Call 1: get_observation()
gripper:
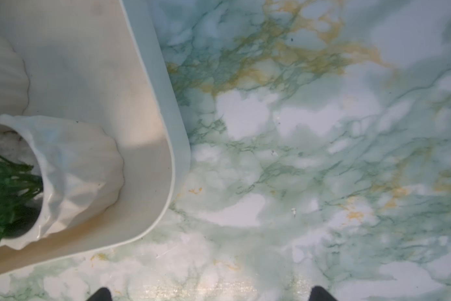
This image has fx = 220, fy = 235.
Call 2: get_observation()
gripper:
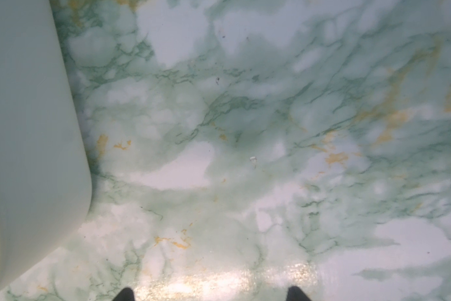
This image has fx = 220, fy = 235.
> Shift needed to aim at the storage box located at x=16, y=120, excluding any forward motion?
3.5 inches to the left; 2.5 inches up
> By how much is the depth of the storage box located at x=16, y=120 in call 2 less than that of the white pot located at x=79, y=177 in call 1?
2.4 inches
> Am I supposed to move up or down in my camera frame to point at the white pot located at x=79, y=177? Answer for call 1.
up
